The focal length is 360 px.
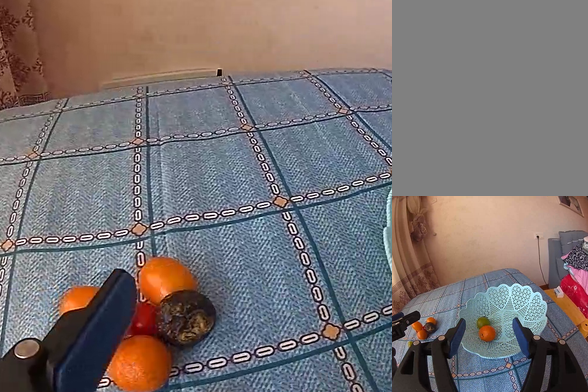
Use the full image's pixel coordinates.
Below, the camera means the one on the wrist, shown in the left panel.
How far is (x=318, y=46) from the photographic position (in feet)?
3.646

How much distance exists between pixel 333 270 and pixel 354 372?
8.6 centimetres

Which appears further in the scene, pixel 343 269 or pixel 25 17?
pixel 25 17

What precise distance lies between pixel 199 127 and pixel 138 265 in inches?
7.99

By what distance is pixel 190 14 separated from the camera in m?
1.024

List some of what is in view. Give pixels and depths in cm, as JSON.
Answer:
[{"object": "dark wrinkled fruit", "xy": [184, 316], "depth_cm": 21.4}]

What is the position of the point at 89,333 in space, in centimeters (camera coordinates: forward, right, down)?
(8.4, -2.8, 3.4)

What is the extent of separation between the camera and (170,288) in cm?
23.6

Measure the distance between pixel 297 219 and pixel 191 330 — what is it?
142 mm

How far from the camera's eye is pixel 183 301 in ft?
0.713

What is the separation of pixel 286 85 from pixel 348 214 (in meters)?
0.266

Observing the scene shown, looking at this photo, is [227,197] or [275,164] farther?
[275,164]

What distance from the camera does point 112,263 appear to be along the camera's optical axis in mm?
288

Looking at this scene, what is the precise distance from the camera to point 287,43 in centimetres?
110.1

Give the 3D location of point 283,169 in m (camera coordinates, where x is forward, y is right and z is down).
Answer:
(0.350, 0.087, -0.026)

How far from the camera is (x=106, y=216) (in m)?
0.325

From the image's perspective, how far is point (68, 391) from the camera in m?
0.071

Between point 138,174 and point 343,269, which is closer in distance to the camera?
point 343,269
